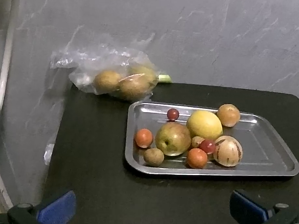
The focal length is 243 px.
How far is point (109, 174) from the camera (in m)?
0.337
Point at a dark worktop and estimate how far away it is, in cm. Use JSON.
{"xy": [99, 167], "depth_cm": 34.5}
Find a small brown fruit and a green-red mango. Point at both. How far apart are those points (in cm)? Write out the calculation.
Small brown fruit: pixel (153, 157), depth ≈ 34.8 cm
Green-red mango: pixel (172, 139), depth ≈ 34.9 cm
Difference in the image plane ≈ 3.7 cm
Depth difference = 34.9 − 34.8 = 0.1 cm
Total distance = √(difference in the image plane² + depth difference²) = √(3.7² + 0.1²) = 3.7 cm
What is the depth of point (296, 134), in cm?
51.0
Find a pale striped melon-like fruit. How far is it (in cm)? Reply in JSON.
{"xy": [228, 150], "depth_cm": 36.1}
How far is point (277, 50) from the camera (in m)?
0.633
